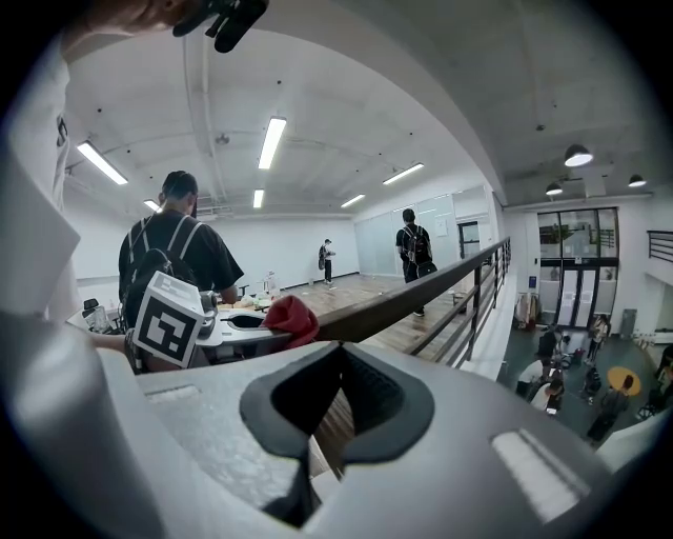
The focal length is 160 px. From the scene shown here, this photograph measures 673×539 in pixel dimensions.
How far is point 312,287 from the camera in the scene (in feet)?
17.43

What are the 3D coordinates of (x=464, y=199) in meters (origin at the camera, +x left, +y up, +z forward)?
(-4.382, 2.418, 4.660)

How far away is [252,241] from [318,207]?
9.049ft

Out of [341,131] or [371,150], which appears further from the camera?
[371,150]

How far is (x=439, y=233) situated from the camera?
392.4cm

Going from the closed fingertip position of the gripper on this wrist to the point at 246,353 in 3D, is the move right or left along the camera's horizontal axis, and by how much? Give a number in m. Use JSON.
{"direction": "left", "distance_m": 0.116}

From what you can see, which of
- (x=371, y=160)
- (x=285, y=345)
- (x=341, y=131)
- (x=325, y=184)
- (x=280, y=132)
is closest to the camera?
(x=285, y=345)

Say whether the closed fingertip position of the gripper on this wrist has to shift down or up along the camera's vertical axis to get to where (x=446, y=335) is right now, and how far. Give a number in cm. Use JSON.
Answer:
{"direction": "down", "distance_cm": 78.1}

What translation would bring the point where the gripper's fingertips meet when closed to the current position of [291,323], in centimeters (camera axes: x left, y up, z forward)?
(6.6, -2.9, 10.6)

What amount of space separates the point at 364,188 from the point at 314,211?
2105 millimetres

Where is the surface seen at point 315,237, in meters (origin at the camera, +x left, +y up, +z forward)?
(1.071, 1.156, 6.193)

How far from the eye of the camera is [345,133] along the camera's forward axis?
9.057 ft

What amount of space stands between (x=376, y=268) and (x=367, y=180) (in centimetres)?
330.3

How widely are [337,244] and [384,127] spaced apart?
4.62 m

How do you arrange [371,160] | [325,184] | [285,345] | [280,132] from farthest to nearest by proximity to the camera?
[325,184] > [371,160] > [280,132] > [285,345]

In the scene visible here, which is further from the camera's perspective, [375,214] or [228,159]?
[375,214]

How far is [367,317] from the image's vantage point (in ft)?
1.17

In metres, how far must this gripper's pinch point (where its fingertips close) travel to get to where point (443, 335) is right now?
2.12

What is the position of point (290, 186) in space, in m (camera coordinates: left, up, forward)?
(1.771, 2.702, 4.912)

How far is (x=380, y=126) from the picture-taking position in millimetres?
2608

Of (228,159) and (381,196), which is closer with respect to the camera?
(228,159)

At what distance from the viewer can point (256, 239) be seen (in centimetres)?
508.4

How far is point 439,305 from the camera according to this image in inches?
99.50

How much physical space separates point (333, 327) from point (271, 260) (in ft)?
18.68

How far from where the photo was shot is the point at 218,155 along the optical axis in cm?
241.7

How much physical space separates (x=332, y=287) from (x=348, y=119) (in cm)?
433.4

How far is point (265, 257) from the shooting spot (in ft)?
17.34
